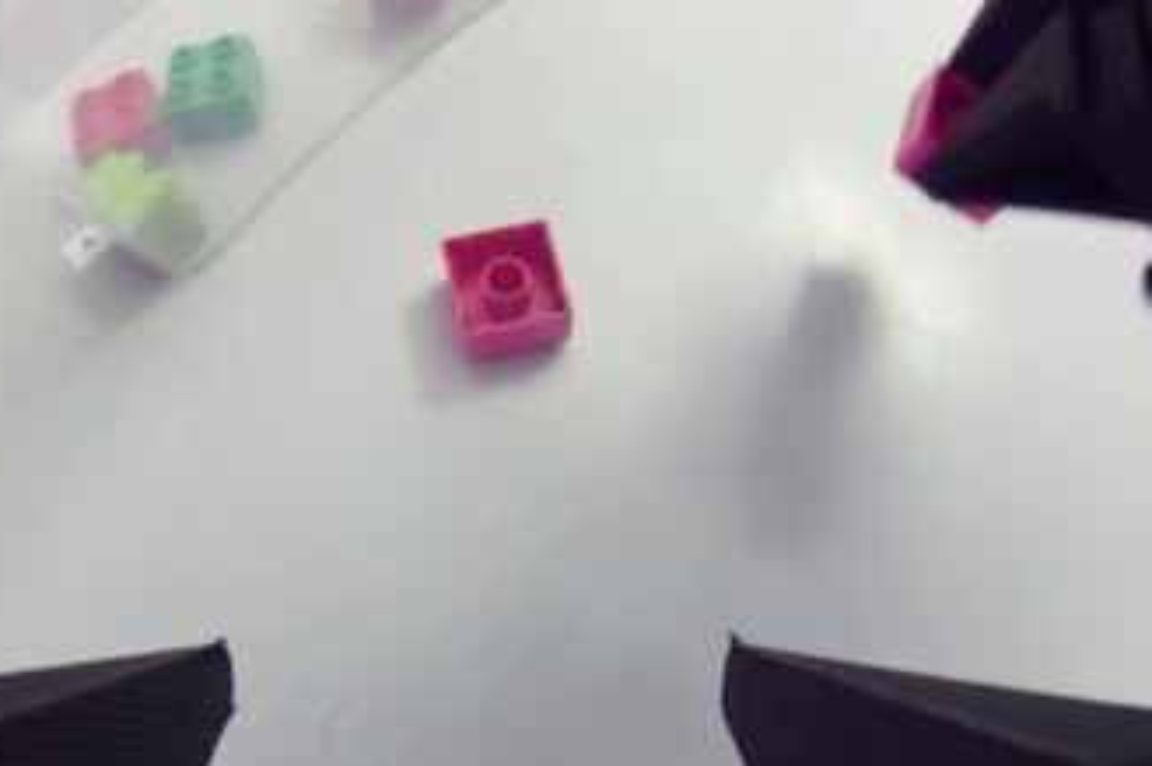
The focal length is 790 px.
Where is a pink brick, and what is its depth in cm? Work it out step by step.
Pixel: (502, 274)
Opposite edges: (497, 233), (521, 353)
Apparent size = √((521 − 497)² + (353 − 233)²) = 122 px
Real size ≈ 3.6 cm
Depth = focal length × real size / apparent size = 790 × 3.6 / 122 = 23.3 cm
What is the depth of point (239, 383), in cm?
24.1
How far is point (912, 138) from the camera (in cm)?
17.4
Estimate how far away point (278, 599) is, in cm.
22.5
